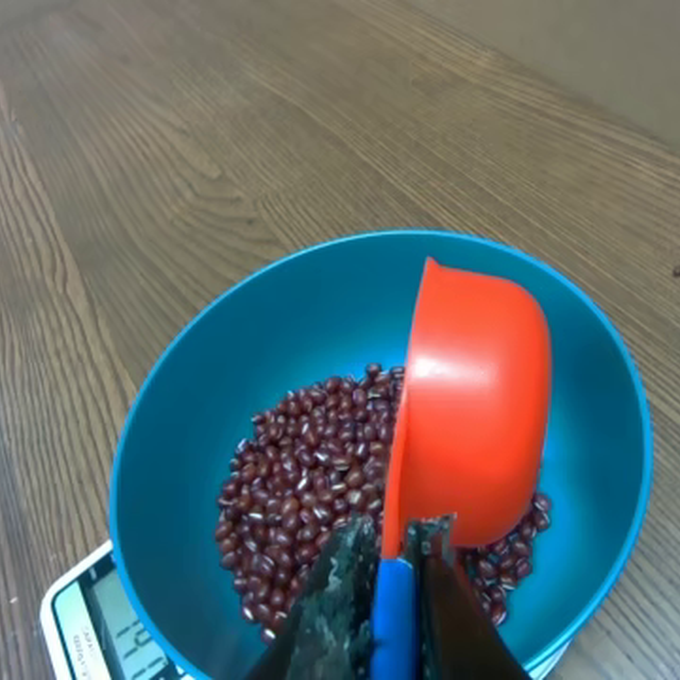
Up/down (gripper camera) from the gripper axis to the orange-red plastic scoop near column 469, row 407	up
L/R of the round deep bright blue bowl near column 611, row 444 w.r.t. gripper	right
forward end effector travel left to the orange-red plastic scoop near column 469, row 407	0.027 m
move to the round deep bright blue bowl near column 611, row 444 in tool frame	0.065 m to the right, then 0.042 m down, then 0.093 m forward
